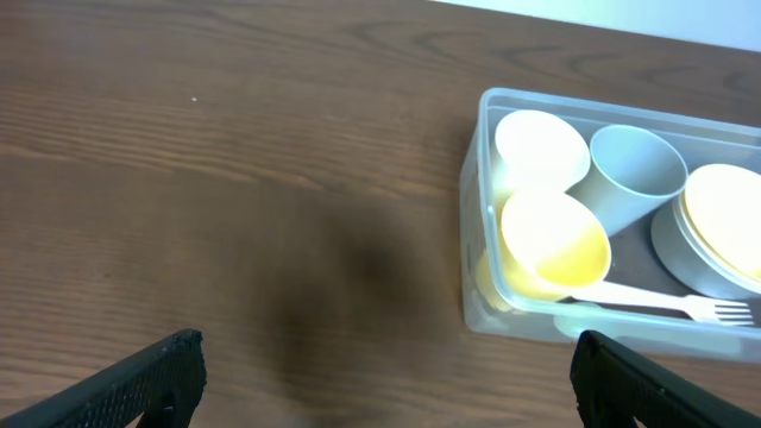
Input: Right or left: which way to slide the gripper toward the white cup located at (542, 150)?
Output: Right
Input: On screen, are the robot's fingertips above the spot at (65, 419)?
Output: Yes
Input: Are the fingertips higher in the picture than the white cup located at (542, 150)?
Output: No
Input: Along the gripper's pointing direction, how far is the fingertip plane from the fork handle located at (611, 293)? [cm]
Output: 20 cm
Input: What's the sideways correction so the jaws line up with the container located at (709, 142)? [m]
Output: 0.29 m right
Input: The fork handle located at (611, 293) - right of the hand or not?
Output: Yes
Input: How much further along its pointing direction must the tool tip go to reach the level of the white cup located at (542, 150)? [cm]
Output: 22 cm
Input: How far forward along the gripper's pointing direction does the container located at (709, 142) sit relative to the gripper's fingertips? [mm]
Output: 265 mm
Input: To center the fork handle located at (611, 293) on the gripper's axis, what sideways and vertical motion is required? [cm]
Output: 20 cm right; 14 cm down
